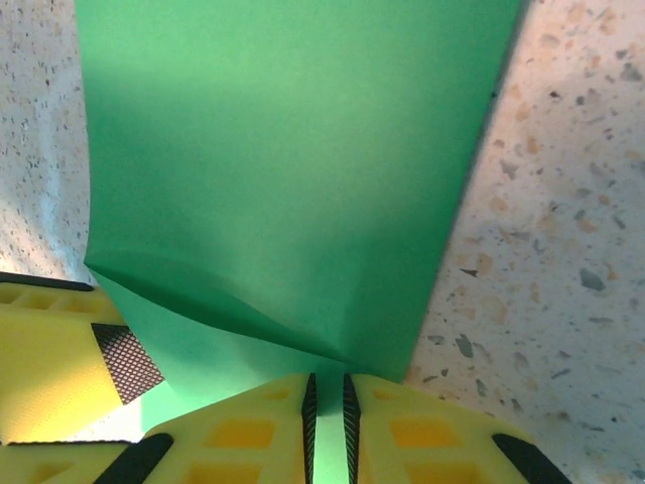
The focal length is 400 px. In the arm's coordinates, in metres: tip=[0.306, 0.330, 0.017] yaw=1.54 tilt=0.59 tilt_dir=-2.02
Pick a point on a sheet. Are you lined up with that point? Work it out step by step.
Sheet: at (302, 151)
Spot straight below the gripper: (339, 382)
Gap right in the picture: about -0.010 m
Gap up in the picture: about 0.056 m
Picture right, in the arm's axes = (cos(yaw), sin(yaw)) = (cos(1.54), sin(1.54)) = (0.031, 1.000)
Picture up, in the arm's axes = (-sin(yaw), cos(yaw)) = (-1.000, 0.031)
Move = gap right * picture right + gap up * picture up = -0.010 * (0.031, 1.000) + 0.056 * (-1.000, 0.031) = (-0.056, -0.008) m
New position = tip + move = (0.306, 0.330) + (-0.056, -0.008) = (0.250, 0.322) m
Length of the move = sqrt((-0.056)^2 + (-0.008)^2) = 0.057 m
Lined up (within 0.02 m)? 0.057 >= 0.02, so no
